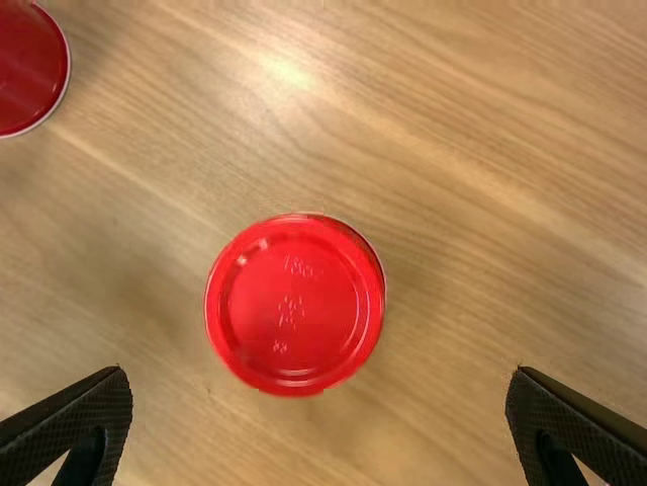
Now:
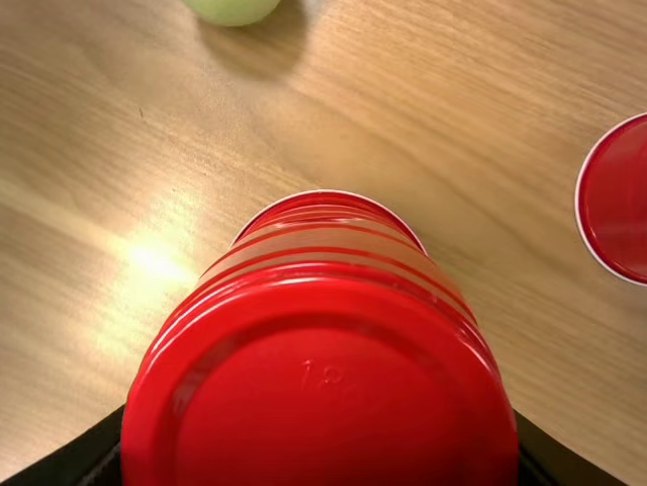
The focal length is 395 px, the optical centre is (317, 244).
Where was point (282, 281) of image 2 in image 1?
moved
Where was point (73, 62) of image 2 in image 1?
[150, 333]
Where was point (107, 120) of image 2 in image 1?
[175, 392]
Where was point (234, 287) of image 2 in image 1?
moved
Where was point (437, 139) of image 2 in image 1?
[477, 443]
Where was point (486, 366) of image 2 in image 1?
on the gripper
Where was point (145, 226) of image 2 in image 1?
out of view
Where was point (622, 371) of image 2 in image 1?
out of view
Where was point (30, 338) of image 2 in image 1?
out of view
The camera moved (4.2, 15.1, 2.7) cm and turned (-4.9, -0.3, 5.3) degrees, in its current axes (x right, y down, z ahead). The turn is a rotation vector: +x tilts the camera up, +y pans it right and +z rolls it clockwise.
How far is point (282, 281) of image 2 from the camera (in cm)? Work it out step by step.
In image 1: it moved, so can't triangulate
Estimated depth ≈ 5.7 cm
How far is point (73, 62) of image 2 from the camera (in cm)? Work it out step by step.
In image 1: (150, 333)
Lens distortion: small
Corrected for the turn = (150, 333) rotated by (4.9, 0.3, -5.3) degrees = (162, 313)
Parallax in y = 313 - 62 = 251 px
Pixels from centre = 313 - 244 = 69 px
Depth = (focal length * move down - pixels from centre * move ahead) / parallax = (395 * 15.1 - 69 * 2.7) / 251 = (5964.5 - 186.3) / 251 = 5778.2 / 251 = 23.0 cm
